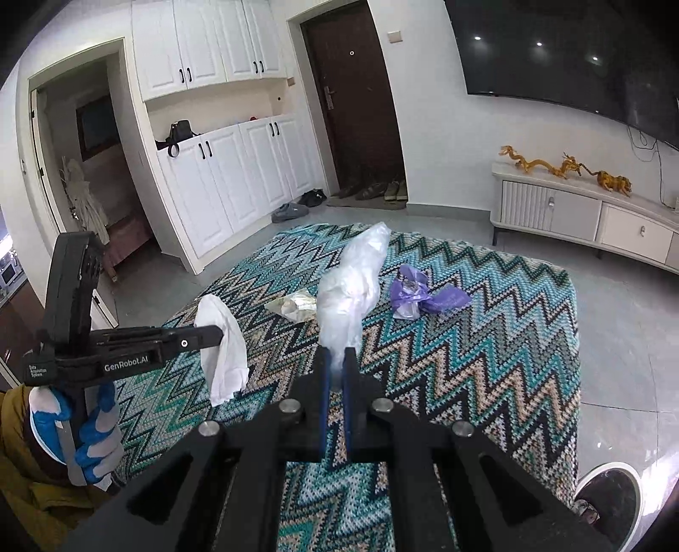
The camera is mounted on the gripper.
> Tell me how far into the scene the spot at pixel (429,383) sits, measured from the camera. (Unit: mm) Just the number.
227
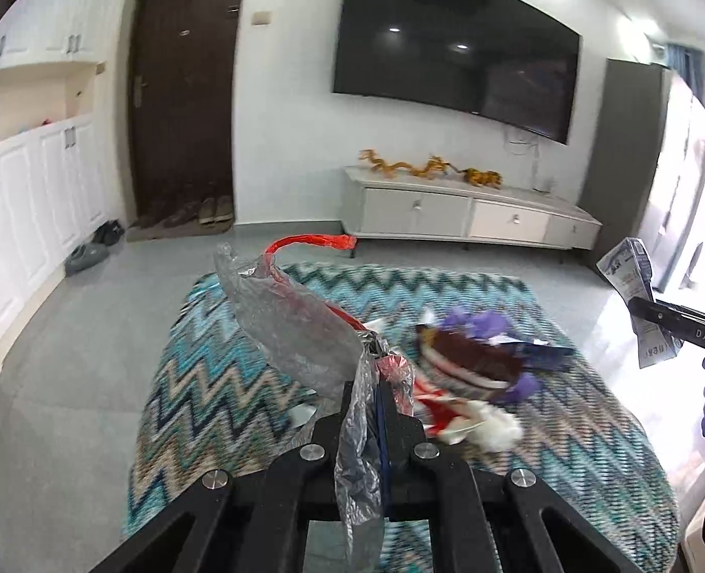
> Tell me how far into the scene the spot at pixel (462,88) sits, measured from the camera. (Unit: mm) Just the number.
1360
